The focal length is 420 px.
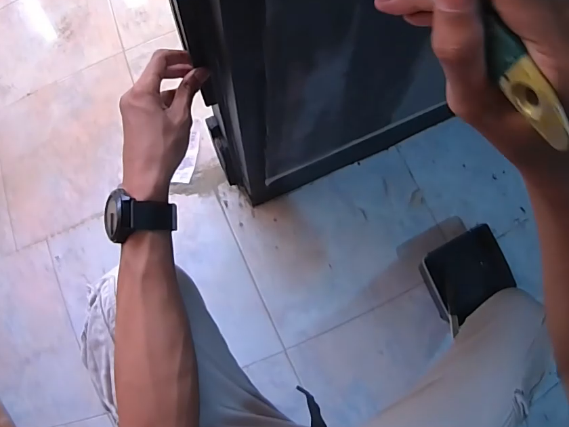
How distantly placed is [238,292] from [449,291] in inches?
16.30

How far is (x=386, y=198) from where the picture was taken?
84.9cm

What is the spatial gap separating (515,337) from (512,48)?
0.54 metres

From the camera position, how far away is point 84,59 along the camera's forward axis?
0.93 metres

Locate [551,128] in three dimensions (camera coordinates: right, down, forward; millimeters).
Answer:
(98, -28, 129)

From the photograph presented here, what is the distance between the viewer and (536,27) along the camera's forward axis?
0.379ft

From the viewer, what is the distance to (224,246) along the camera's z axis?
828 mm

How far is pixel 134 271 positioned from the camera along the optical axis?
0.34 meters

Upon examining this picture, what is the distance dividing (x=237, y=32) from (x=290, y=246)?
55.3 centimetres

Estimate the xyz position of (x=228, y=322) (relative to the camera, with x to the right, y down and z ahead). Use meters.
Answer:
(-0.108, 0.214, 0.798)

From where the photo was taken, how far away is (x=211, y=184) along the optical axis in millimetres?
853

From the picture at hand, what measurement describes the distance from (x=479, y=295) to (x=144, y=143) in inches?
29.36

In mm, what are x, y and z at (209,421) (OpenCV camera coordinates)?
(-76, 219, 394)

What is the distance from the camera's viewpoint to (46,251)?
0.81m

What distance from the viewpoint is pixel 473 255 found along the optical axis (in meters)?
0.79

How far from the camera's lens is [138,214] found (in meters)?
0.34

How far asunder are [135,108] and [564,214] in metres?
0.36
